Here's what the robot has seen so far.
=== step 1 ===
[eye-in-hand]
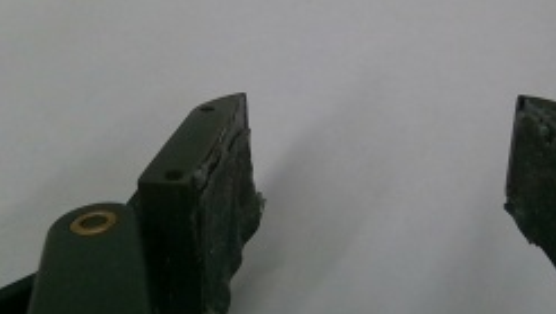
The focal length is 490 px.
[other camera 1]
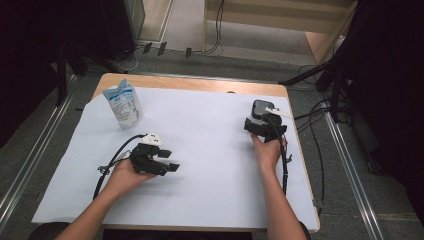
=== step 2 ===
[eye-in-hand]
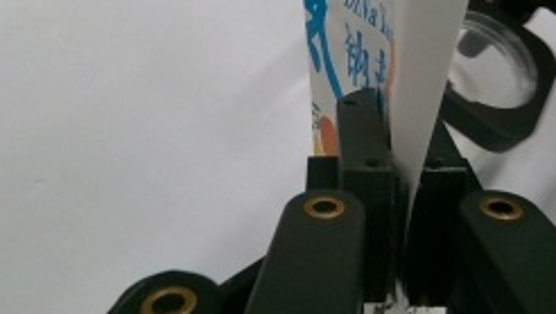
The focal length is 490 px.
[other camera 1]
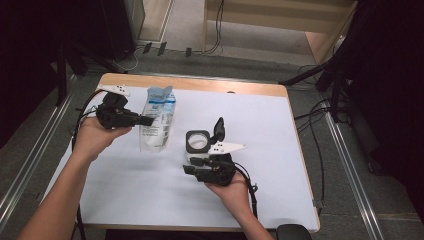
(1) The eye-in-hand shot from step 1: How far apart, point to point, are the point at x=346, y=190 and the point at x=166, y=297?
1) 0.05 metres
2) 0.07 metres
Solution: 2) 0.07 metres
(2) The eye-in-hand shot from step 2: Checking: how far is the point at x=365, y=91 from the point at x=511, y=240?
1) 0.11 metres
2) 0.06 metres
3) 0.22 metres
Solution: 2) 0.06 metres
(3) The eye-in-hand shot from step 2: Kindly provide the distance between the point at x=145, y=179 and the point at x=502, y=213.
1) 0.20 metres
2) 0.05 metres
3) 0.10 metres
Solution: 1) 0.20 metres
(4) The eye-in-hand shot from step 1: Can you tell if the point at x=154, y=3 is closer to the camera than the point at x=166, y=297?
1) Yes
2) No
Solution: 2) No
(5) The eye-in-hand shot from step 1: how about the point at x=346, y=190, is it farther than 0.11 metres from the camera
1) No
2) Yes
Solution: 2) Yes
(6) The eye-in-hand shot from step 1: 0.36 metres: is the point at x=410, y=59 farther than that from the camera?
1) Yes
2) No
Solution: 2) No
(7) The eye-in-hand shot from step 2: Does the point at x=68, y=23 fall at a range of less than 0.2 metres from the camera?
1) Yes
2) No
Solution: 2) No
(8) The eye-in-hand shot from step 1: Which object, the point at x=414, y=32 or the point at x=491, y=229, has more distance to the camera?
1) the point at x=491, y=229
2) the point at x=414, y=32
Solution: 2) the point at x=414, y=32
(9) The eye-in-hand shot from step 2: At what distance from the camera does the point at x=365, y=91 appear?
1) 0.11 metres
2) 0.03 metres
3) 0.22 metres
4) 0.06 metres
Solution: 1) 0.11 metres
